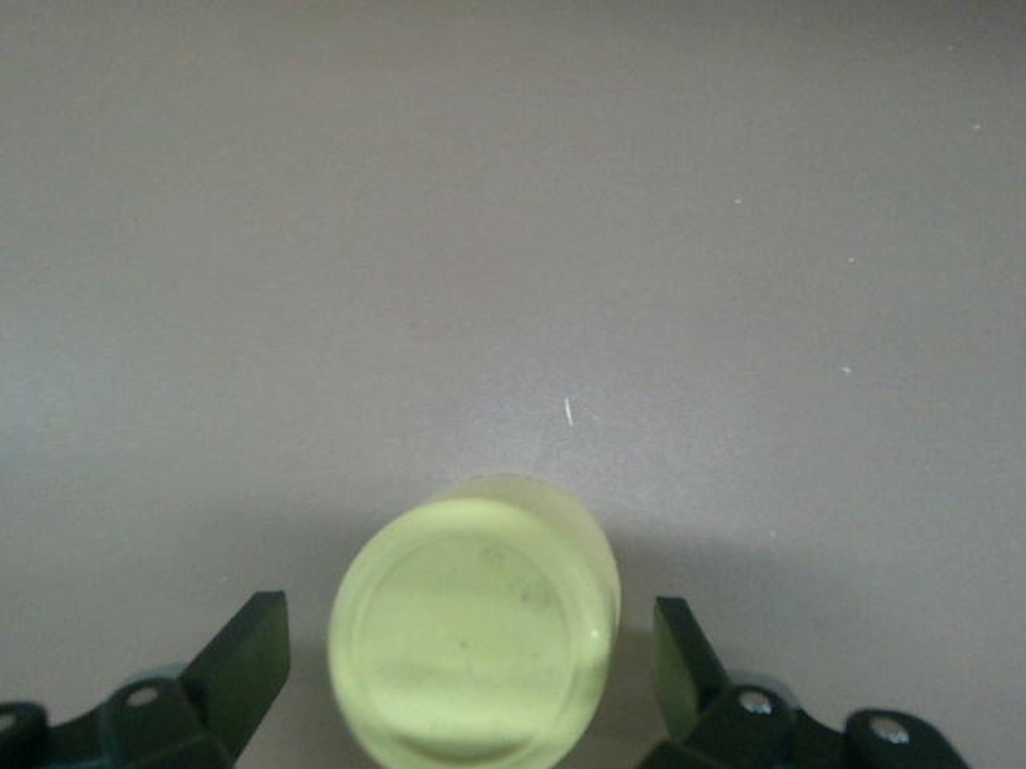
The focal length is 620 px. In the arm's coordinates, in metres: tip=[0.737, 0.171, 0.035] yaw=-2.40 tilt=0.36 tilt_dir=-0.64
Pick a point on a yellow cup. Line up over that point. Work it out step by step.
Yellow cup: pixel (475, 616)
Where the gripper would land: (476, 612)
Gap right in the image ≈ 0.005 m
Gap up in the image ≈ 0.004 m
Image right, in the arm's axes = (cos(yaw), sin(yaw)) = (cos(-2.40), sin(-2.40)) = (-0.737, -0.675)
Image up, in the arm's axes = (-sin(yaw), cos(yaw)) = (0.675, -0.737)
Move = gap right × image right + gap up × image up = 0.005 × (-0.737, -0.675) + 0.004 × (0.675, -0.737) = (-0.001, -0.006) m
Goal = tip + move = (0.737, 0.171) + (-0.001, -0.006) = (0.736, 0.165) m
Length of the move = √((-0.001)² + (-0.006)²) = 0.006 m
Lined up before the move (within 0.02 m)? 0.006 < 0.02, so yes
